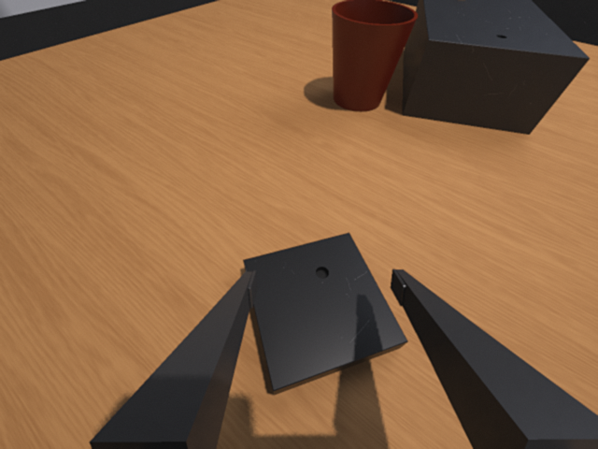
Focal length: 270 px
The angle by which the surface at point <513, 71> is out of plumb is 0 deg.
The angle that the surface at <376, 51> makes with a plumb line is 8 deg.
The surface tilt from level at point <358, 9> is 82 deg.
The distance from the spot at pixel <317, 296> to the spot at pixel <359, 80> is 22.9 cm.
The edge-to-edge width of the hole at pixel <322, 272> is 0.8 cm.
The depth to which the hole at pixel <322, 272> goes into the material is 0.5 cm.
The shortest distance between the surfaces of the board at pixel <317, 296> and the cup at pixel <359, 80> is 17.9 cm.
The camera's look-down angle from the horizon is 52 deg.
